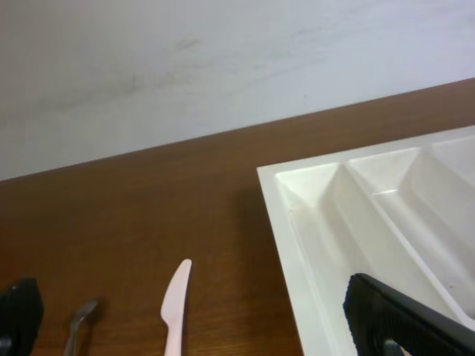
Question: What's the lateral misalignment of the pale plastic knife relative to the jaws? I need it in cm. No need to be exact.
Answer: left by 2

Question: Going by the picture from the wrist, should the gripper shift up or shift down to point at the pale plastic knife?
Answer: down

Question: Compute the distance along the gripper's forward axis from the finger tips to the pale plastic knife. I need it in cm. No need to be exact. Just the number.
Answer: 14

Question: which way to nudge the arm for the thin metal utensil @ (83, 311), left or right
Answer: left

